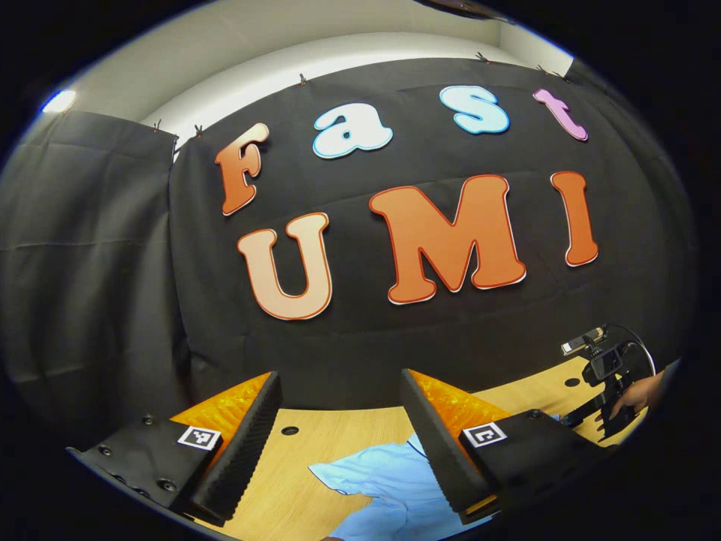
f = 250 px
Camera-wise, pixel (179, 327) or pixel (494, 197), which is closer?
pixel (494, 197)

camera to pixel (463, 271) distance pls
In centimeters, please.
56.4

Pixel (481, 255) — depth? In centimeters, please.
54.9

